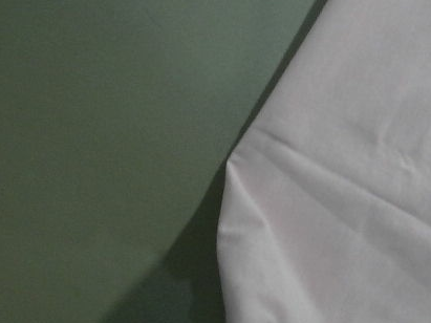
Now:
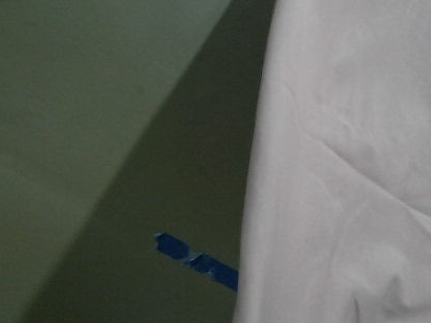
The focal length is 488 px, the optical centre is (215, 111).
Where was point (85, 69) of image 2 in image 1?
[12, 260]
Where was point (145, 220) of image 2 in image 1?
out of view
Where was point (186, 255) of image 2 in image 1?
out of view
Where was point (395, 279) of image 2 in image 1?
out of view
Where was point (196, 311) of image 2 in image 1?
out of view
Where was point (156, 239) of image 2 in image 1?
out of view
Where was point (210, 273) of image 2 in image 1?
out of view
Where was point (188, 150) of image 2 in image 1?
out of view
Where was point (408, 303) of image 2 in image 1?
out of view
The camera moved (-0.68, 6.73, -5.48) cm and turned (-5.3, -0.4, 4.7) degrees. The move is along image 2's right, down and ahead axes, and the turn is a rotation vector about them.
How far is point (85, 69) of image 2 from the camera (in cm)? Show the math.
Match in image 1: (12, 260)
Lens distortion: small
With the camera's turn undone = (12, 260) rotated by (5.3, 0.4, -4.7) degrees = (32, 227)
Disparity in y = 227 − 69 = 158 px
Pixels from centre = 227 − 111 = 116 px
Depth = (focal length × move down − pixels from centre × move ahead) / disparity = (488 × 6.73 − 116 × (-5.48)) / 158 = (3284.24 − (-635.68)) / 158 = 3919.92 / 158 = 24.8 cm
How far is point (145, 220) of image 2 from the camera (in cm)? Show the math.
Match in image 1: out of view, so can't triangulate
Depth ≈ 25.6 cm
